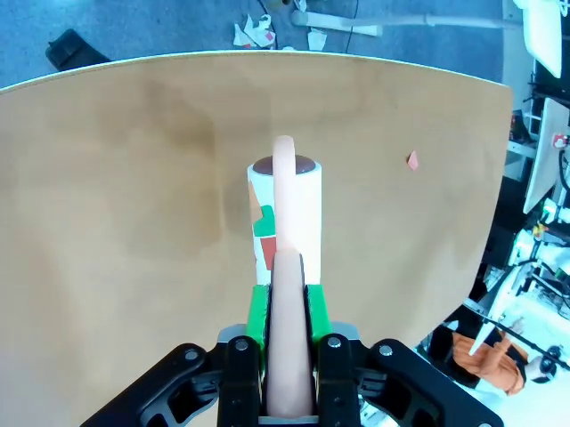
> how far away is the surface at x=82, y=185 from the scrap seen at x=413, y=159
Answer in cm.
37.1 centimetres
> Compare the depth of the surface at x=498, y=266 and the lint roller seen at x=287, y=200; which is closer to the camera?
The lint roller seen at x=287, y=200
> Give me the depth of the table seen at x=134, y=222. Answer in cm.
21.9 centimetres
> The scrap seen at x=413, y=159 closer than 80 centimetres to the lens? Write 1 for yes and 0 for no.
1
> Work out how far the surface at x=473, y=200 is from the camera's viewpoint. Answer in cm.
58.0 centimetres
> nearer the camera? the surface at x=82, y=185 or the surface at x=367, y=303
The surface at x=82, y=185
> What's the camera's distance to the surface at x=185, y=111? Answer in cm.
21.3 centimetres
